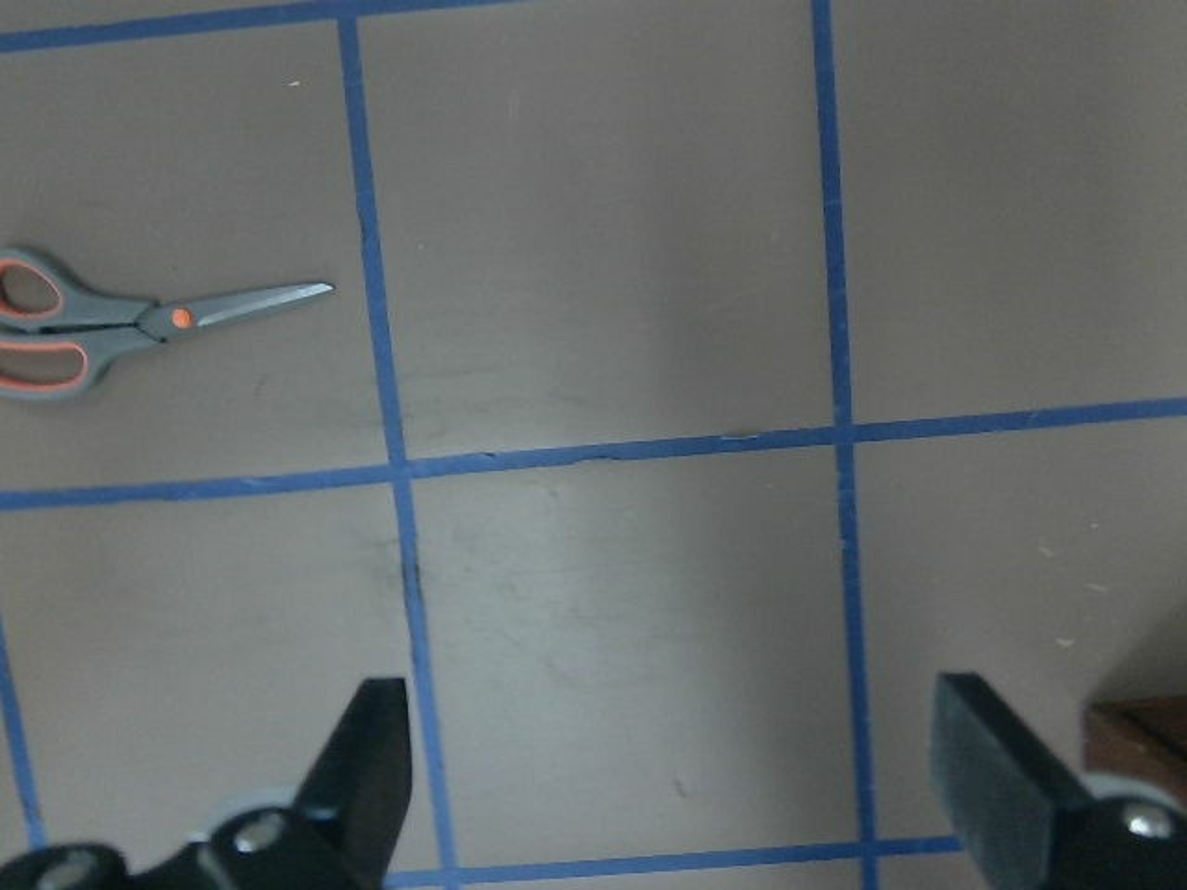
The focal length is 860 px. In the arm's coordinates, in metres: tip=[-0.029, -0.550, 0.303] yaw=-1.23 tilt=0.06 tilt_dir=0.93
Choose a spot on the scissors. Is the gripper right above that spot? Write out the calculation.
Scissors: at (60, 347)
Where the gripper would land: (639, 521)
Gap right in the picture ≈ -0.300 m
Gap up in the picture ≈ 0.094 m
Picture right, in the arm's axes = (cos(yaw), sin(yaw)) = (cos(-1.23), sin(-1.23)) = (0.334, -0.942)
Picture up, in the arm's axes = (-sin(yaw), cos(yaw)) = (0.942, 0.334)
Move = gap right × picture right + gap up × picture up = -0.300 × (0.334, -0.942) + 0.094 × (0.942, 0.334) = (-0.012, 0.314) m
New position = tip + move = (-0.029, -0.550) + (-0.012, 0.314) = (-0.041, -0.236) m
Distance to move = √((-0.012)² + 0.314²) = 0.314 m
Lined up (within 0.02 m)? 0.314 ≥ 0.02, so no
